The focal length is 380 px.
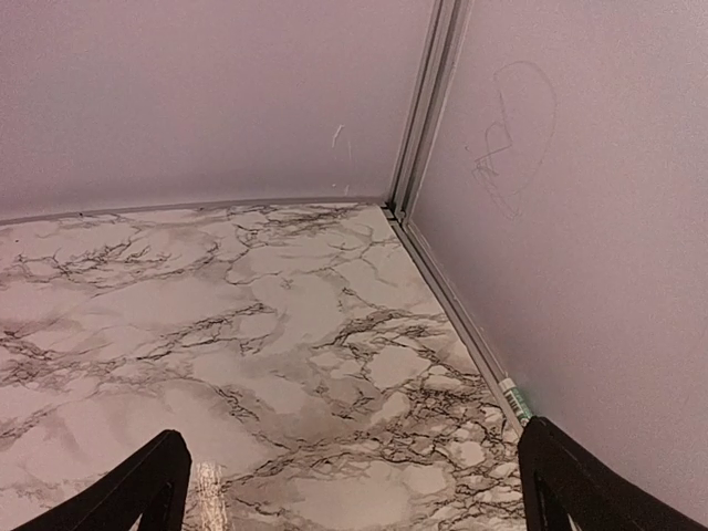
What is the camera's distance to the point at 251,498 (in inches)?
8.27

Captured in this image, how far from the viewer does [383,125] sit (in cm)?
49.6

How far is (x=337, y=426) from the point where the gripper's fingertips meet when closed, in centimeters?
18.3

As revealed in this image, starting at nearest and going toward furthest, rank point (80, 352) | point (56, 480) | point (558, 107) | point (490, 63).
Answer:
point (56, 480), point (80, 352), point (558, 107), point (490, 63)

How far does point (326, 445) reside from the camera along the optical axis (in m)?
0.250

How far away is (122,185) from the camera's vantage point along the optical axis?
17.17 inches

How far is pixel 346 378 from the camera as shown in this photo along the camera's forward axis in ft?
0.979

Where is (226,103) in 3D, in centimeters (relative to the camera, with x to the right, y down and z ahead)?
(-14.2, -19.2, 41.8)

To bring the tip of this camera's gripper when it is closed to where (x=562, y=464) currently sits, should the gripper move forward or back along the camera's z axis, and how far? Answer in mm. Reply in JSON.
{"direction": "back", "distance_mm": 24}

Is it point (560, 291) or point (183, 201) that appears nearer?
point (560, 291)

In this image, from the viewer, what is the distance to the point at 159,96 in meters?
0.385

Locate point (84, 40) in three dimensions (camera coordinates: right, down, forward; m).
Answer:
(-0.294, -0.251, 0.310)

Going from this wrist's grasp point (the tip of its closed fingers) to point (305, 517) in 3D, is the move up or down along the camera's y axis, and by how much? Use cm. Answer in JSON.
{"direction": "down", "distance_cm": 11.1}

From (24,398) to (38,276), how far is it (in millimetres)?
154

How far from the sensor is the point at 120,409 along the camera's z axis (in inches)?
9.29

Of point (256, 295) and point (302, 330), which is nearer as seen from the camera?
point (302, 330)

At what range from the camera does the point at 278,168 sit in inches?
19.48

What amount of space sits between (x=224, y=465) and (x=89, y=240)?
0.306 m

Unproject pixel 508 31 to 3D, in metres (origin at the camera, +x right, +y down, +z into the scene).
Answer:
(0.176, -0.248, 0.332)

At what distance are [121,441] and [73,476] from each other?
0.046m

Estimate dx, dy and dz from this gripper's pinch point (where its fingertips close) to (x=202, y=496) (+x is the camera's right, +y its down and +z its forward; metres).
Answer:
(-0.093, 0.099, 0.110)

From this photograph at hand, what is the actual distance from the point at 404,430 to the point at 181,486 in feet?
0.708

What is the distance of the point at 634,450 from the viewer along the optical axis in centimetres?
21.8

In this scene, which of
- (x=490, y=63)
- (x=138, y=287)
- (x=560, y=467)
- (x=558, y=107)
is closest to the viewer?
(x=560, y=467)

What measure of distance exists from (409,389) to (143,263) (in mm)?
289

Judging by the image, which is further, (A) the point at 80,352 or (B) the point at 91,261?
(B) the point at 91,261

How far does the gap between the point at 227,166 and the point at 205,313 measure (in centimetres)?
22.5
